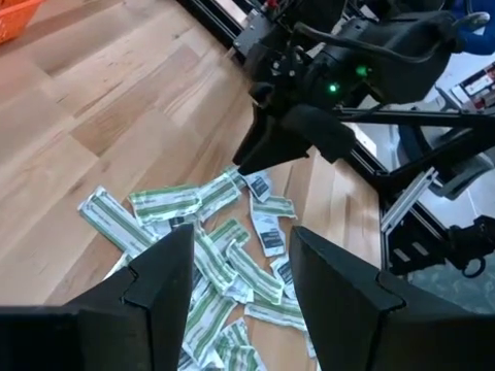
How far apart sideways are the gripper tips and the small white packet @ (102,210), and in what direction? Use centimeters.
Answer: Should be 11.5 cm to the left.
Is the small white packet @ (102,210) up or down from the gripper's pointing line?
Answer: In the gripper's own frame, pointing straight at the small white packet @ (102,210) requires the gripper to move down.
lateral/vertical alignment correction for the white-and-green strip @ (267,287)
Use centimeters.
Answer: About 5.1 cm to the right and 18.2 cm down.
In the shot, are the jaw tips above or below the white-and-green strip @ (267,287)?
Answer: In the shot, the jaw tips are above the white-and-green strip @ (267,287).
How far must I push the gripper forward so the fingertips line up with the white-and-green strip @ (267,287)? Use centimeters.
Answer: 22.5 cm from the fingertips.
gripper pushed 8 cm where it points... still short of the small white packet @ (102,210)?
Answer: yes
